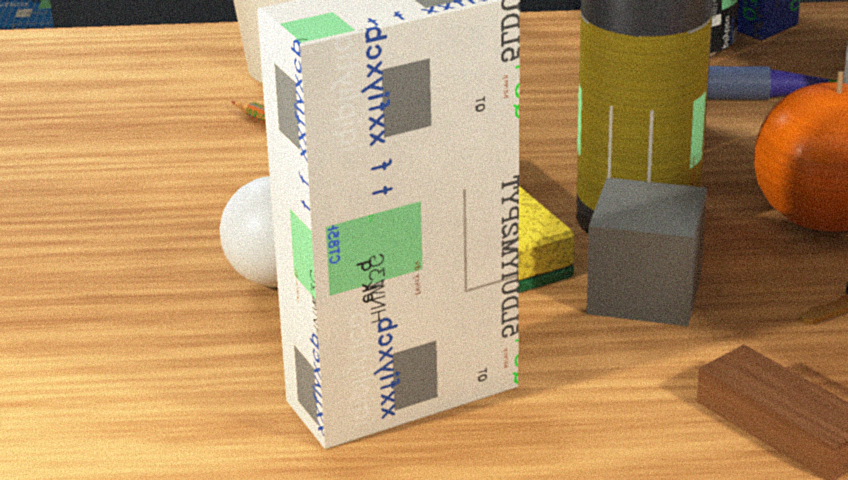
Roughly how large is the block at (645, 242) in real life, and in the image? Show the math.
Physical size ≈ 6.3 cm
Endpoints: (638, 320), (652, 182)
Apparent size = sqrt((652 - 638)^2 + (320 - 182)^2) = 139 px
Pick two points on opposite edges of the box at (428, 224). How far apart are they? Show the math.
Physical size ≈ 9.7 cm
Endpoints: (274, 224), (518, 224)
Apparent size = 518 - 274 = 244 px
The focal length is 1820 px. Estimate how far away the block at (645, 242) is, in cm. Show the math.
Distance from the camera = focal length * physical size / apparent size = 1820 * 6.3 / 139 = 82.5 cm
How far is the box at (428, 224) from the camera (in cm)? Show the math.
Distance from the camera = focal length * physical size / apparent size = 1820 * 9.7 / 244 = 72.4 cm
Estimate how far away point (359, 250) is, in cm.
69.3
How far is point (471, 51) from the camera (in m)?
0.676
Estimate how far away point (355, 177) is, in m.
0.677
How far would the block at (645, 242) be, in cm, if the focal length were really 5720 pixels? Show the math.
Distance from the camera = focal length * physical size / apparent size = 5720 * 6.3 / 139 = 259.3 cm
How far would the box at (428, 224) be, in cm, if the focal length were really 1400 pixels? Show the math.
Distance from the camera = focal length * physical size / apparent size = 1400 * 9.7 / 244 = 55.7 cm
